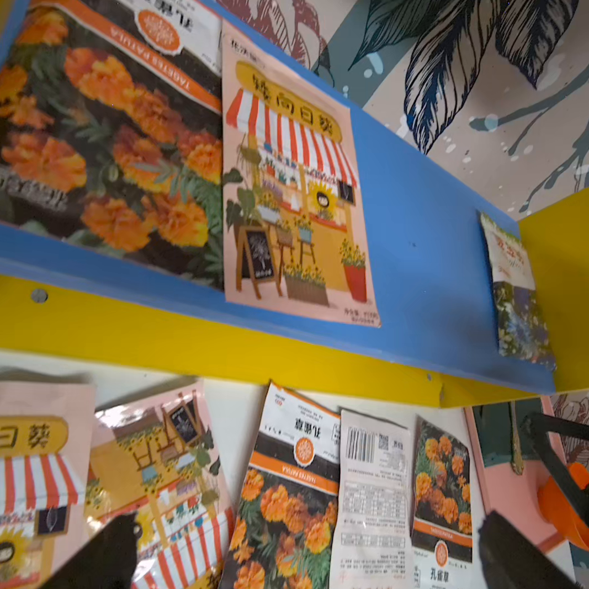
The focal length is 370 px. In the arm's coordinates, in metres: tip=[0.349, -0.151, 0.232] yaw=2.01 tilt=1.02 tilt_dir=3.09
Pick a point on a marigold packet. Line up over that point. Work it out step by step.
Marigold packet: pixel (276, 569)
Spot straight below the gripper: (115, 498)
Offset right in the image ≈ 0.131 m
Offset up in the image ≈ -0.053 m
Image right, in the arm's axes = (cos(yaw), sin(yaw)) = (cos(2.01), sin(2.01)) = (-0.425, 0.905)
Image up, in the arm's axes = (-sin(yaw), cos(yaw)) = (-0.905, -0.425)
Move = offset right × image right + offset up × image up = 0.131 × (-0.425, 0.905) + (-0.053) × (-0.905, -0.425) = (-0.008, 0.141) m
Goal = tip + move = (0.349, -0.151) + (-0.008, 0.141) = (0.341, -0.010) m
Length of the move = √((-0.008)² + 0.141²) = 0.141 m
Already lined up (within 0.02 m)? 0.141 ≥ 0.02, so no
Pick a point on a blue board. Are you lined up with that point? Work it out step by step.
Blue board: pixel (434, 333)
Spot straight below the gripper: (115, 498)
Offset right in the image ≈ 0.175 m
Offset up in the image ≈ 0.108 m
Image right, in the arm's axes = (cos(yaw), sin(yaw)) = (cos(2.01), sin(2.01)) = (-0.425, 0.905)
Image up, in the arm's axes = (-sin(yaw), cos(yaw)) = (-0.905, -0.425)
Move = offset right × image right + offset up × image up = 0.175 × (-0.425, 0.905) + 0.108 × (-0.905, -0.425) = (-0.172, 0.112) m
Goal = tip + move = (0.349, -0.151) + (-0.172, 0.112) = (0.177, -0.039) m
Length of the move = √((-0.172)² + 0.112²) = 0.205 m
Lined up (within 0.02 m)? 0.205 ≥ 0.02, so no
